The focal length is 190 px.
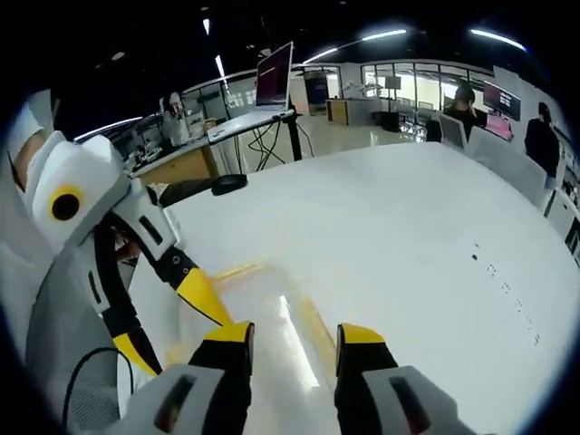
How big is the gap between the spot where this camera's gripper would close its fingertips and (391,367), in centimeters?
7.8

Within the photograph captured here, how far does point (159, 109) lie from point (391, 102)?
216.28 inches

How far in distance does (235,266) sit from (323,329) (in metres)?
0.156

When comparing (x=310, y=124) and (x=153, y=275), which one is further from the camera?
(x=310, y=124)

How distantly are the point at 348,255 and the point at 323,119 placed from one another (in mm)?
5271

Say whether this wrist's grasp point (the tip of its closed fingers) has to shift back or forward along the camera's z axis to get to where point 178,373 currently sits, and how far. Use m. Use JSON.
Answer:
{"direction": "back", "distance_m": 0.083}

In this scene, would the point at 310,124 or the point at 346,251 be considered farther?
the point at 310,124

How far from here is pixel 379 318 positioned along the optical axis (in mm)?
179

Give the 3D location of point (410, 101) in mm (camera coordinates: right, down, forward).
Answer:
(2669, -2945, 2906)

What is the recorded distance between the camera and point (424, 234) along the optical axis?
0.257 meters

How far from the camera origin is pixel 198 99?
368.5 centimetres

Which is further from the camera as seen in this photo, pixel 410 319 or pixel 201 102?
pixel 201 102

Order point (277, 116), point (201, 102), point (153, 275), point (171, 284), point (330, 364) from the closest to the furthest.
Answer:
point (171, 284)
point (330, 364)
point (153, 275)
point (277, 116)
point (201, 102)

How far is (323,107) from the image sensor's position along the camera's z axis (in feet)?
13.646

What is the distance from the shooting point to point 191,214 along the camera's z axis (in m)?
0.418

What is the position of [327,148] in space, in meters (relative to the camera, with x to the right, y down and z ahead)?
(0.536, -1.237, 2.594)

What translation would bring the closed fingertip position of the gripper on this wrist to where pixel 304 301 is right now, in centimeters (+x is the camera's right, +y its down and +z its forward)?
(0.4, 2.7, 8.7)

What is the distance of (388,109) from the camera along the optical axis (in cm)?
324.0

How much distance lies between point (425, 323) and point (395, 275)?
7.7 centimetres

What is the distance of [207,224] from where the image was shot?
1.216ft

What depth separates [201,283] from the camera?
11.9 cm

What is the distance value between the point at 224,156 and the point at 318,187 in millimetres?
1467

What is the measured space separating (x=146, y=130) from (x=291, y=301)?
483.2cm

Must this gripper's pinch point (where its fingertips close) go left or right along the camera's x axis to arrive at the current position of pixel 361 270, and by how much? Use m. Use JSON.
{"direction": "right", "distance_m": 0.079}

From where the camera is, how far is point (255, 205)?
1.296 ft

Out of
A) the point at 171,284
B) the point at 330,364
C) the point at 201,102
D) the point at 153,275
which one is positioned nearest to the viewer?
the point at 171,284

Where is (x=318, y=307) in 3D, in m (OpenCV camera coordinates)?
(0.031, 0.087, 0.205)
